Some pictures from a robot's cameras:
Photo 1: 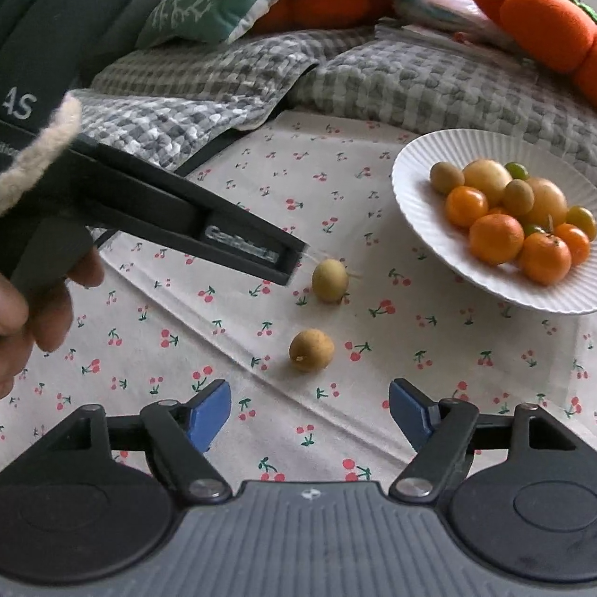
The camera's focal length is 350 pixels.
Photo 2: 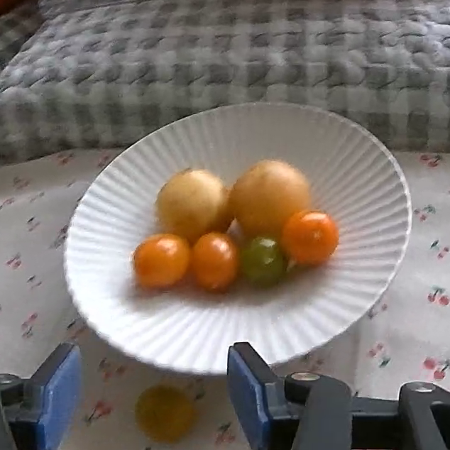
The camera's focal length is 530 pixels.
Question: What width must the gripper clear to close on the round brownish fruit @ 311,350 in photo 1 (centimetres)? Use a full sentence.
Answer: Measured across, the round brownish fruit @ 311,350 in photo 1 comes to 2.5cm.

